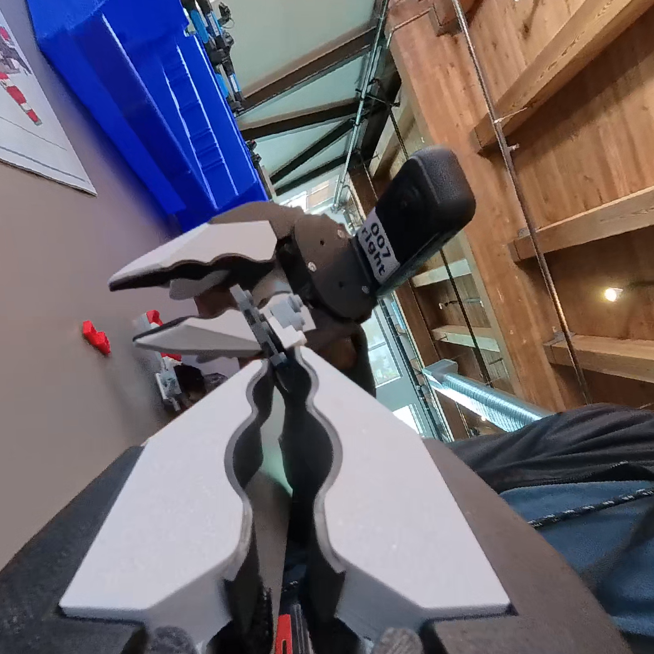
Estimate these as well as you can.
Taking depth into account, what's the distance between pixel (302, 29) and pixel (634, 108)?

~3.21 m

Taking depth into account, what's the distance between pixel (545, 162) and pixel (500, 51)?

~1.10 m

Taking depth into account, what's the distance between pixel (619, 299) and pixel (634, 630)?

~4.79 m

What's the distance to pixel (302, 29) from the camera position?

~5.16 m

